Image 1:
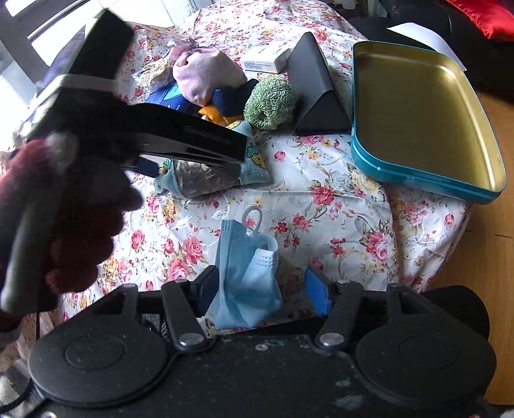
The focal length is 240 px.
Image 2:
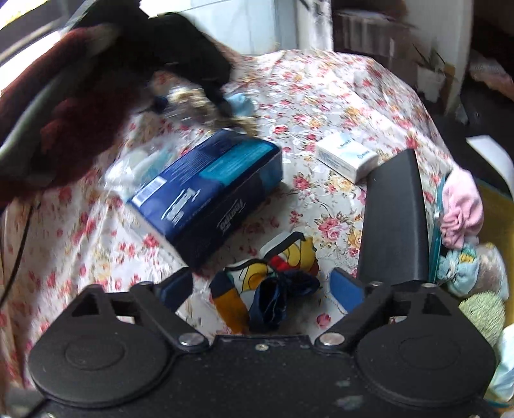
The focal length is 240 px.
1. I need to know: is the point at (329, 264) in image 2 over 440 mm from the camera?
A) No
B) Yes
A
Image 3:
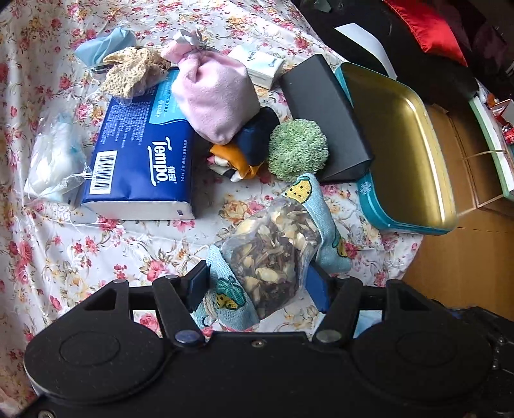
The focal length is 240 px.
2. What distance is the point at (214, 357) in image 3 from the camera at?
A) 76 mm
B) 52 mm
B
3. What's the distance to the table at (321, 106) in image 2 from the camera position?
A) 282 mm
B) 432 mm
B
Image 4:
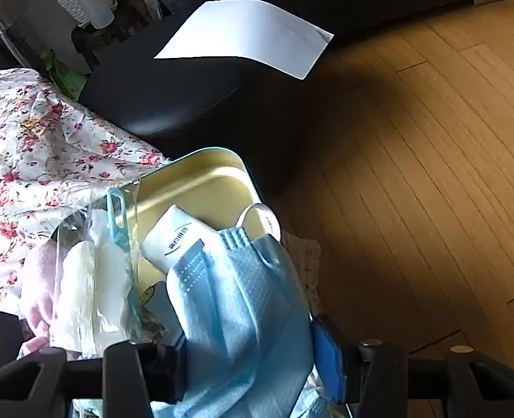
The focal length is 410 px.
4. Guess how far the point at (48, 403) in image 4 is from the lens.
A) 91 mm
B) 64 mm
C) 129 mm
B
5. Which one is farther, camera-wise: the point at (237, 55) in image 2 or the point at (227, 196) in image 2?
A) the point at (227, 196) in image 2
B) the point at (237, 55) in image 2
B
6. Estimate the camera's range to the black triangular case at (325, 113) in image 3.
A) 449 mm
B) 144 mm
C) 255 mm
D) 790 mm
C
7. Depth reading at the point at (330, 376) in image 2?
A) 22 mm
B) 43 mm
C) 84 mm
B
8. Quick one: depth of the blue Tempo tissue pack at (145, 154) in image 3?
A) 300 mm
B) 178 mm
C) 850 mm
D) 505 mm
B
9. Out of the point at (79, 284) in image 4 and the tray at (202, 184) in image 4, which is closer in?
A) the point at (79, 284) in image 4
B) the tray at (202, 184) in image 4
A
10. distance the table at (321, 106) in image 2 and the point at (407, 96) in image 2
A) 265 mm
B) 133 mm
A
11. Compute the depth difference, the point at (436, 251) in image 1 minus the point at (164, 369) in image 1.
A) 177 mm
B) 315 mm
A
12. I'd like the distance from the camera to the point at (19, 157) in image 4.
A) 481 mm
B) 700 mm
A
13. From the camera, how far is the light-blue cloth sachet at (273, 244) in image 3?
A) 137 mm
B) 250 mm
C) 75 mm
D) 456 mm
A
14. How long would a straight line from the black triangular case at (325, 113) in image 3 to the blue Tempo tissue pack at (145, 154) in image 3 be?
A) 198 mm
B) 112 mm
A
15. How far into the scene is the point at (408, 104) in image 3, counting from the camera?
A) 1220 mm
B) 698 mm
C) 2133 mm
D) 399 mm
D
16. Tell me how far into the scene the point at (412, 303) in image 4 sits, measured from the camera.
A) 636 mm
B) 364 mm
A
